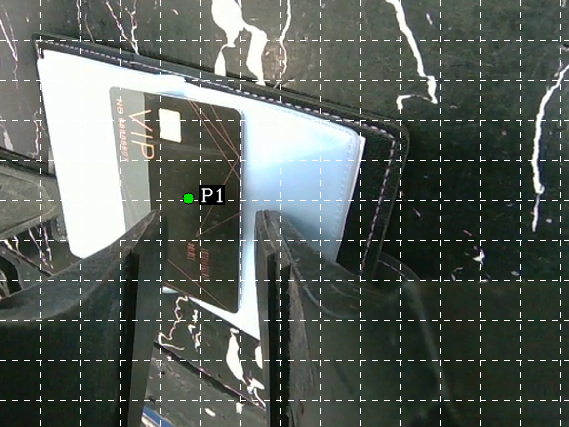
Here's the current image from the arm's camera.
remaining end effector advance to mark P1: 1.4 centimeters.
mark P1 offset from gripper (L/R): 0.8 centimeters left.
